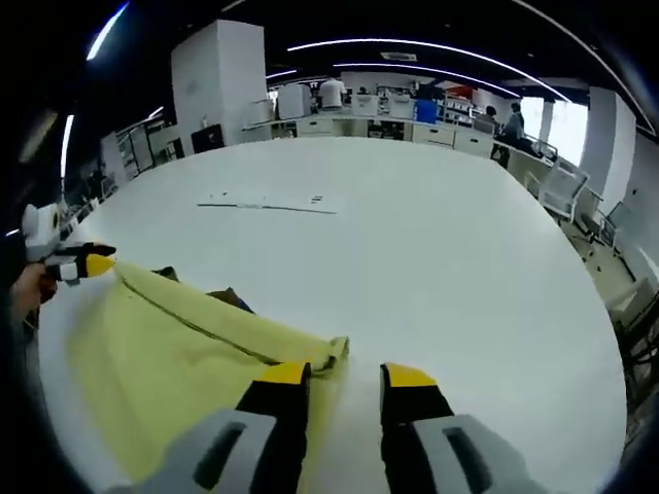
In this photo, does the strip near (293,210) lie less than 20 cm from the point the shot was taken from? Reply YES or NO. NO
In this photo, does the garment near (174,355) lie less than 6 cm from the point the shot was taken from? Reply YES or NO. NO
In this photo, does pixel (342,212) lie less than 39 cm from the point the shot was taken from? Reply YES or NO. YES
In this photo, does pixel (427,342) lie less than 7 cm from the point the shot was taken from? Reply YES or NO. NO
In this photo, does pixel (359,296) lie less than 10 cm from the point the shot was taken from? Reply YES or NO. NO
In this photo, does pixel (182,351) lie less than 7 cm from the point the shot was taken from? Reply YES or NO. NO
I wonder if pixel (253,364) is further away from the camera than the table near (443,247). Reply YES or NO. NO
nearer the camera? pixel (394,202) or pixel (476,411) pixel (476,411)
